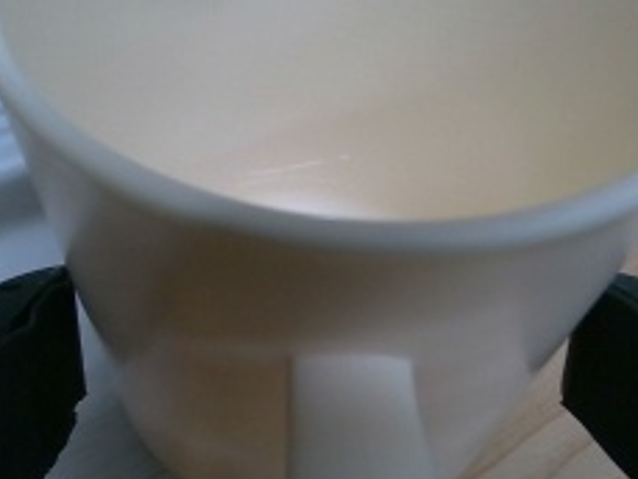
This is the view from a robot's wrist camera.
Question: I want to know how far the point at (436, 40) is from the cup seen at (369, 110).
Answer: 23 millimetres

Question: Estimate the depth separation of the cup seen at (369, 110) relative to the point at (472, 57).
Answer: 21 millimetres

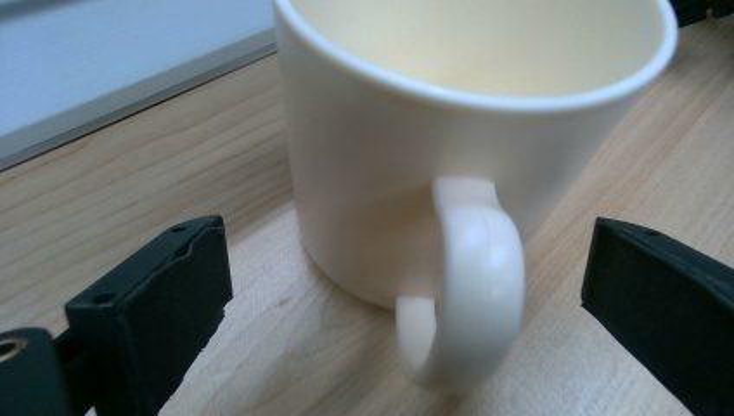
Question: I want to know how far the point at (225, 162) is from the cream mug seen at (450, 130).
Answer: 127 millimetres

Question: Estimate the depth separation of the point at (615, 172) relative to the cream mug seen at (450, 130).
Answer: 116 millimetres

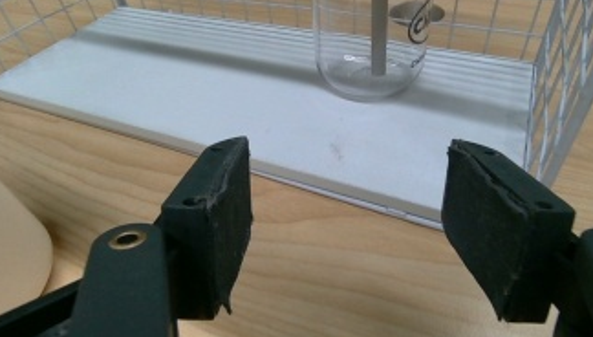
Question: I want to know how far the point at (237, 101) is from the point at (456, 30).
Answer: 205 millimetres

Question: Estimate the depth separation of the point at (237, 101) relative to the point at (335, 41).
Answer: 42 millimetres

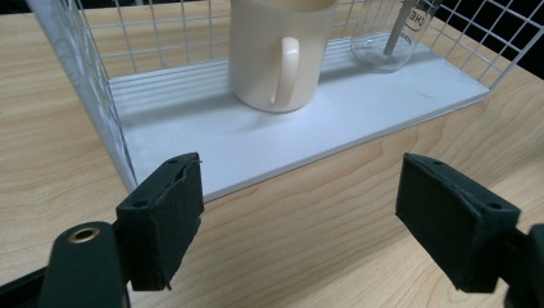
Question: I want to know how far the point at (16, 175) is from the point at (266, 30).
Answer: 207 millimetres

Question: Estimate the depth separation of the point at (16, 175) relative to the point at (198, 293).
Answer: 31 millimetres

